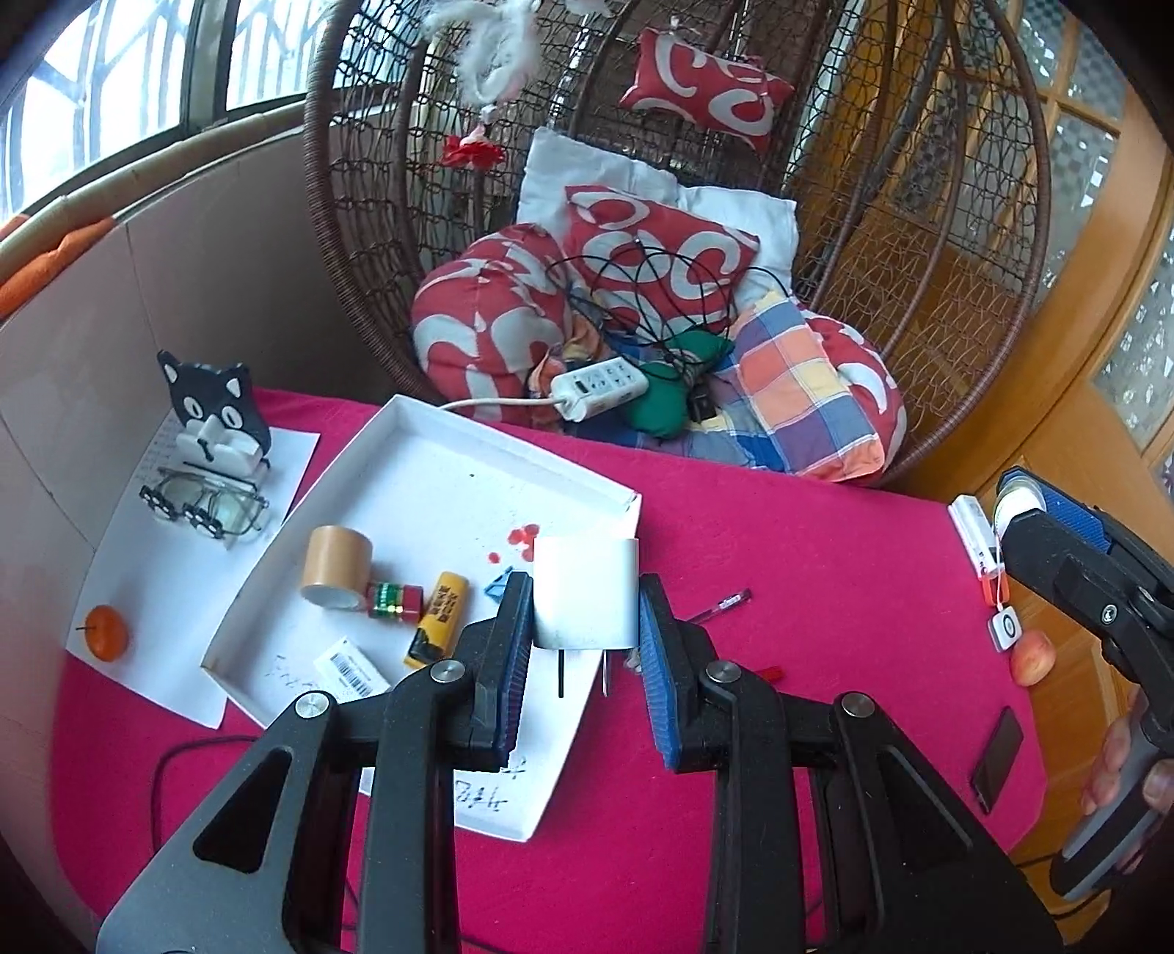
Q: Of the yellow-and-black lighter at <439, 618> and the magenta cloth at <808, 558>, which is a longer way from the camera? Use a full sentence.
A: Given the yellow-and-black lighter at <439, 618> and the magenta cloth at <808, 558>, the farther one from the lens is the magenta cloth.
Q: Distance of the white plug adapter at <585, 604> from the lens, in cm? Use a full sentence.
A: From the lens, the white plug adapter at <585, 604> is about 10.3 cm away.
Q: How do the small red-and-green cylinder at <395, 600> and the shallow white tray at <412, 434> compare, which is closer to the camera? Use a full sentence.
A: Between the small red-and-green cylinder at <395, 600> and the shallow white tray at <412, 434>, the one that comes first in depth is the small red-and-green cylinder.
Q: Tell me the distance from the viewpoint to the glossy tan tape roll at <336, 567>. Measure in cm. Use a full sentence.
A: From the viewpoint of this photo, the glossy tan tape roll at <336, 567> is 27.8 cm away.
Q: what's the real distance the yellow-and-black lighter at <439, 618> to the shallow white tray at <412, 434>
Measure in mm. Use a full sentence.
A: Going straight from the yellow-and-black lighter at <439, 618> to the shallow white tray at <412, 434> covers 199 mm.
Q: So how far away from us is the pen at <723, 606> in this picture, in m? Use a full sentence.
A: The pen at <723, 606> lies at roughly 0.387 m from the camera.
